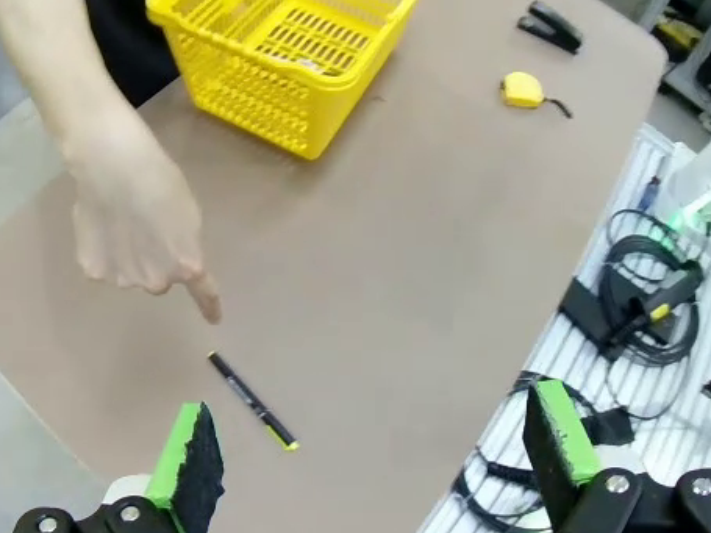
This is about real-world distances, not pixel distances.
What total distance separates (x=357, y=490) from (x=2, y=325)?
437 millimetres

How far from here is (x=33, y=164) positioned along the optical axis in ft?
5.41

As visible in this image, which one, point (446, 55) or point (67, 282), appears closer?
point (67, 282)

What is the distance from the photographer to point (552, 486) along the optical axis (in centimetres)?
11.1

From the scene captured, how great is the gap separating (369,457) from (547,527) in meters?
0.30

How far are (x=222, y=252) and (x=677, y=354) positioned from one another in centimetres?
72.8

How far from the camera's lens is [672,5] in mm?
2391

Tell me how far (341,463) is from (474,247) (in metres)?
0.31

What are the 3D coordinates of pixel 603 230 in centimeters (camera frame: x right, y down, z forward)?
(43.7, -5.8, 92.9)

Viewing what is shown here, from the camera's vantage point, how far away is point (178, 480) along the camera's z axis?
10.6 centimetres

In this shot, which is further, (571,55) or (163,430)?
(571,55)

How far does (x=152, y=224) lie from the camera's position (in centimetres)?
37.5

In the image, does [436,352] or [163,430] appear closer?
[163,430]

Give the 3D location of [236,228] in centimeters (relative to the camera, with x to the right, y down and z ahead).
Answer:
(-14.1, -4.4, 66.1)

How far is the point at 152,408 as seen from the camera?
1.826ft

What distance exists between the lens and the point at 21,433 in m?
1.28

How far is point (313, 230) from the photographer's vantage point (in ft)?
2.21

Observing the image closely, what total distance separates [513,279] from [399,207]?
0.17 m

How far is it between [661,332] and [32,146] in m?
1.89

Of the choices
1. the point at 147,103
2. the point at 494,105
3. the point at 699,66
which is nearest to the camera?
the point at 147,103

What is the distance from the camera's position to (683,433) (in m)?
0.78

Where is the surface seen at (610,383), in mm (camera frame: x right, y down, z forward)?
(394, 185, 805)

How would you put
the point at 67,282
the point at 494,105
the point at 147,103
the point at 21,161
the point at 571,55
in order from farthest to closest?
the point at 21,161
the point at 571,55
the point at 494,105
the point at 147,103
the point at 67,282
